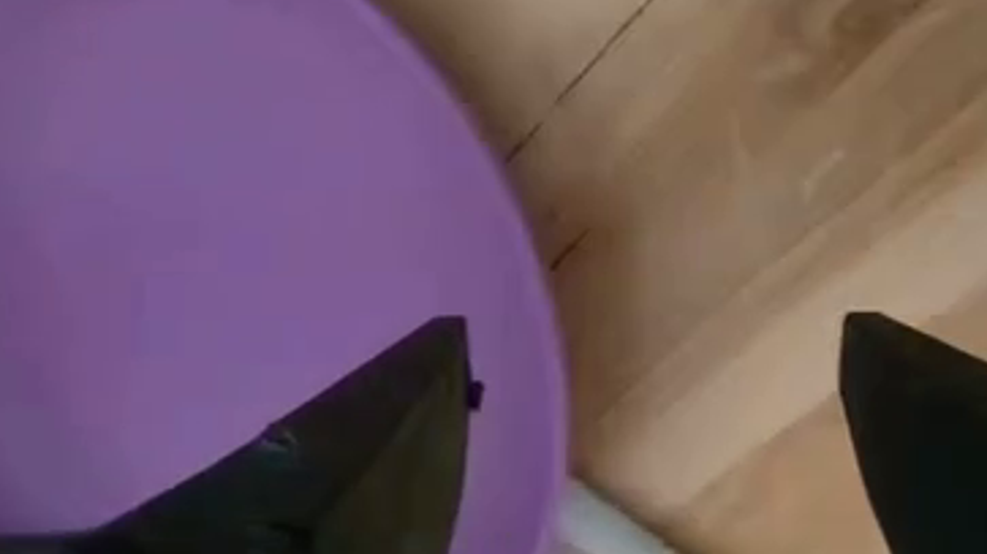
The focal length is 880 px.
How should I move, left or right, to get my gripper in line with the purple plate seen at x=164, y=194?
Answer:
left
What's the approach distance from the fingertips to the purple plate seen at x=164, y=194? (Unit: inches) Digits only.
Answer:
4.3
